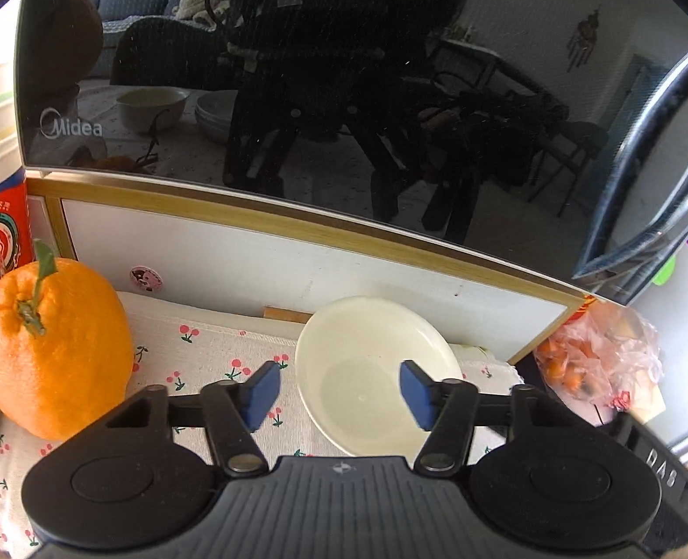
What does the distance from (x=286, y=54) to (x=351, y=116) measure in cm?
3.9

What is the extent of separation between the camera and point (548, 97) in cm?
12.2

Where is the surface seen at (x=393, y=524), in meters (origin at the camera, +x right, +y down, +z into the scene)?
(0.008, 0.040, 0.042)

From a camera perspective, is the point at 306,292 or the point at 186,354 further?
the point at 306,292

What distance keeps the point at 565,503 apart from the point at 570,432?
0.084 feet

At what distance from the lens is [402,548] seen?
0.036 meters

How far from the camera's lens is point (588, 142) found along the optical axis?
139 millimetres

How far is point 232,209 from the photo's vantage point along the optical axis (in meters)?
0.189

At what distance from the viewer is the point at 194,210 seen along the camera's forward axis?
186 mm

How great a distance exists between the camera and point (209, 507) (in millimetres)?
44

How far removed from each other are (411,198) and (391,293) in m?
0.108

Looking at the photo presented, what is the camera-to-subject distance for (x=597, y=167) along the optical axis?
15.2 cm

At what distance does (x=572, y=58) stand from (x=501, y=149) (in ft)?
0.229

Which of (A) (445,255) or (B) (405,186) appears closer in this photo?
(B) (405,186)

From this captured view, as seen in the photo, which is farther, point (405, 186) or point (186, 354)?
point (186, 354)

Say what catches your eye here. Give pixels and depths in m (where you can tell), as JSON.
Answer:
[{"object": "black Midea microwave", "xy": [343, 103], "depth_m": 0.122}, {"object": "large orange", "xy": [53, 348]}, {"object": "cherry-print cloth", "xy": [203, 362], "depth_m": 0.195}, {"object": "cream bowl", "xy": [369, 371]}]

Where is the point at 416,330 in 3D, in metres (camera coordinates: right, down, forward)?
(0.053, 0.037, 0.230)

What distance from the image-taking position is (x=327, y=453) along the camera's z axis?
183 millimetres
